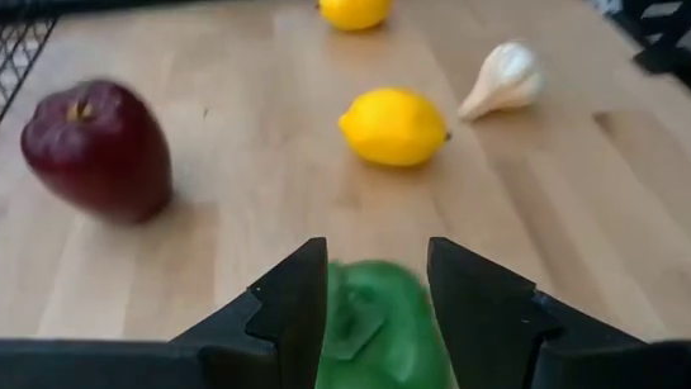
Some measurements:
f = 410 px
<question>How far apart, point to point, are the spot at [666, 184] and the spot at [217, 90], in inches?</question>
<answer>13.3 in.</answer>
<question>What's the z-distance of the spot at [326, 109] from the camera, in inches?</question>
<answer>12.8 in.</answer>
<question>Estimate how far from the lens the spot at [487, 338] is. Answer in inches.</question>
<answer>3.0 in.</answer>
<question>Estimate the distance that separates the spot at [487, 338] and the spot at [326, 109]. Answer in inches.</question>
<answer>10.6 in.</answer>
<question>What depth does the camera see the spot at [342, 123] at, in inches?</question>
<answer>10.9 in.</answer>
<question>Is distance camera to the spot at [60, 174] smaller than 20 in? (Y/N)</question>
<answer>Y.</answer>
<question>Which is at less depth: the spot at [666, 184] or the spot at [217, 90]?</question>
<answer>The spot at [666, 184].</answer>
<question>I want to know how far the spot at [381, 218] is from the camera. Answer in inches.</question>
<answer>10.2 in.</answer>
